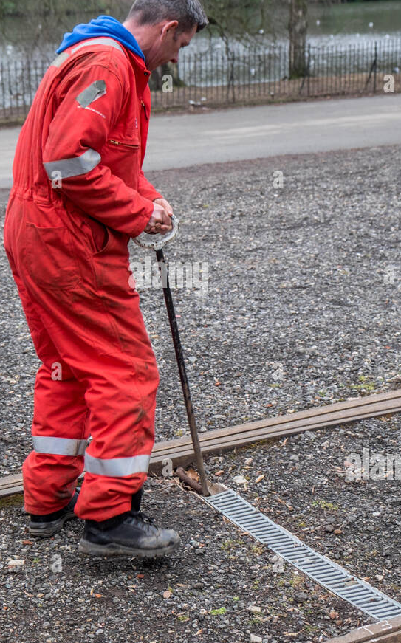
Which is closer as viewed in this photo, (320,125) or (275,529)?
(275,529)

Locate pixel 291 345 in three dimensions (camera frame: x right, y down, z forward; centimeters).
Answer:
(56, 15, 611)

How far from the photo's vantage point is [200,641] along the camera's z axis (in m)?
3.26

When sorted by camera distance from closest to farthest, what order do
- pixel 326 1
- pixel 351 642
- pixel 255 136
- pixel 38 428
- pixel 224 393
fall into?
pixel 351 642 < pixel 38 428 < pixel 224 393 < pixel 255 136 < pixel 326 1

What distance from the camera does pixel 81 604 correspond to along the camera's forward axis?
3.45 metres

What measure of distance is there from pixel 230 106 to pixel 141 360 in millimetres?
17566

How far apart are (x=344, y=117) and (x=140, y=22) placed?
15125 millimetres

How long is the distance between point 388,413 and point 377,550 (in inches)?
50.3

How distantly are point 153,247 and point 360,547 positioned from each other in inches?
55.9

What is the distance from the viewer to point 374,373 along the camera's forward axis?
18.5 feet

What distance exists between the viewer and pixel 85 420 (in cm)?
384

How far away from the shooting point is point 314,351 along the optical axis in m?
5.99

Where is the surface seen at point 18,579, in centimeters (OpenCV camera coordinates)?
(-66, 94, 361)

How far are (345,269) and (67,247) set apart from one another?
15.3 feet

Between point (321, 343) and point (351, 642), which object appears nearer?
point (351, 642)

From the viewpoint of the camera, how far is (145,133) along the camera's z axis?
388cm

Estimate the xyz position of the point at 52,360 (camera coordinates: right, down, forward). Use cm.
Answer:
(-56, 15, 374)

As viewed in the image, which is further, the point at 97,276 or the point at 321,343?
the point at 321,343

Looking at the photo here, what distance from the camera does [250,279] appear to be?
299 inches

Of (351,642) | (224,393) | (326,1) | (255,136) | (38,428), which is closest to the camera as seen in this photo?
(351,642)

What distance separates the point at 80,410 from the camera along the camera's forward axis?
3.81m

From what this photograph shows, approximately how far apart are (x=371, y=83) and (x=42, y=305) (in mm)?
21154

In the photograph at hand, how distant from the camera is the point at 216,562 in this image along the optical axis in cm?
374
